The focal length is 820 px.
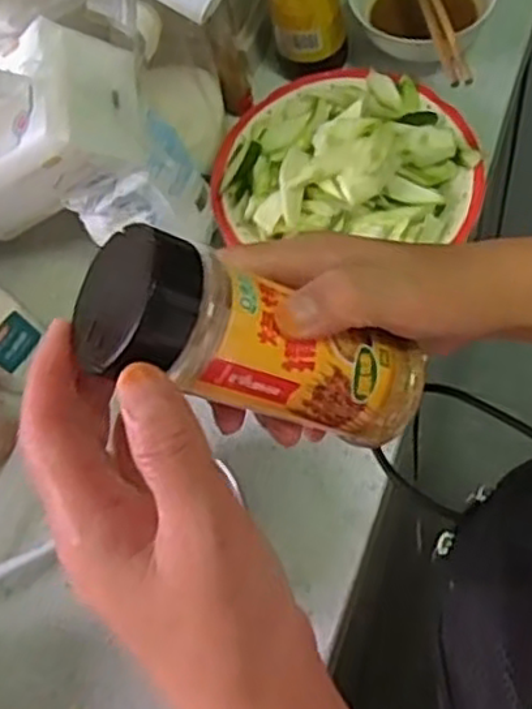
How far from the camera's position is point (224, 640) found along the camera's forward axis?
24.9cm

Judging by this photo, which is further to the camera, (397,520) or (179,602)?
(397,520)

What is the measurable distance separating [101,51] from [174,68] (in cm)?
12.7

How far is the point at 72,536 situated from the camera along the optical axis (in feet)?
0.87

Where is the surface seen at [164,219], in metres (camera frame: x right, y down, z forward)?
(-0.070, -0.095, 0.574)

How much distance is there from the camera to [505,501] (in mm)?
453

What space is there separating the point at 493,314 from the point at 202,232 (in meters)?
0.33

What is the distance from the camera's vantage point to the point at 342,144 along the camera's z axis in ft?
1.93

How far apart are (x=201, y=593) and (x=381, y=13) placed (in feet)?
2.00

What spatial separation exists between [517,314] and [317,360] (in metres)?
0.09

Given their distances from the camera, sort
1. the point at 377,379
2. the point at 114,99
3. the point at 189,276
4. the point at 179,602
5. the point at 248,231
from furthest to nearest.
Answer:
1. the point at 248,231
2. the point at 114,99
3. the point at 377,379
4. the point at 189,276
5. the point at 179,602

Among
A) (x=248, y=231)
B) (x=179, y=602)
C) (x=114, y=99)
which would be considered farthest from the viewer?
(x=248, y=231)

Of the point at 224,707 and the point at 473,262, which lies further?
the point at 473,262

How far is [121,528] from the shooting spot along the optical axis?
0.27 meters

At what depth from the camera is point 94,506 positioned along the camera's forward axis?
268 millimetres

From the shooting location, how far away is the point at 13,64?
1.697 feet

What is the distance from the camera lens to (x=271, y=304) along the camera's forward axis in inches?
11.70

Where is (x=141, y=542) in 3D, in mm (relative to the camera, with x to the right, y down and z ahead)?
(-37, 55, 265)

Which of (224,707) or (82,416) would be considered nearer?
(224,707)

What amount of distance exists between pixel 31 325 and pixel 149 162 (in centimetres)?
14.4

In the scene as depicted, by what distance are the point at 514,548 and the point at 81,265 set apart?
0.41m

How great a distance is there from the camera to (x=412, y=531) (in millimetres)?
582

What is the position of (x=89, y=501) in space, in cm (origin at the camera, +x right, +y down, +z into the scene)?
(-5.3, 4.3, 26.9)
